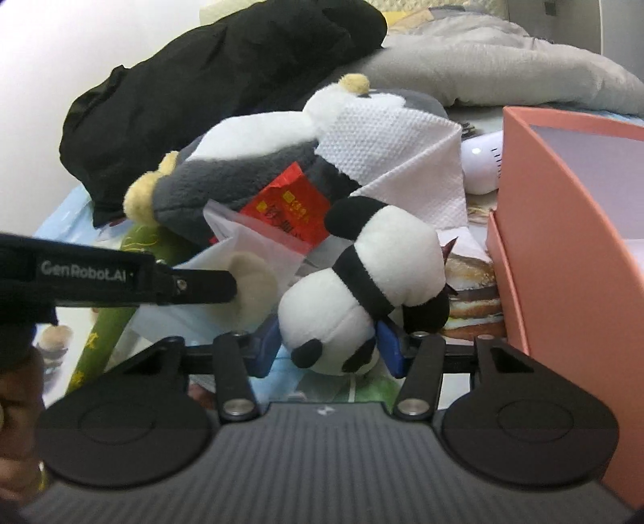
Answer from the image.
The panda plush located at column 362, row 282 — depth?
[a] 14.9 cm [b] 32.6 cm [c] 3.1 cm [d] 6.8 cm
-> [a] 14.9 cm
The spot at pixel column 386, row 243 — depth?
[a] 26.7 cm [b] 5.2 cm [c] 15.5 cm [d] 8.9 cm
-> [c] 15.5 cm
The spot at pixel column 326, row 97 — depth?
[a] 25.8 cm [b] 39.4 cm
-> [a] 25.8 cm
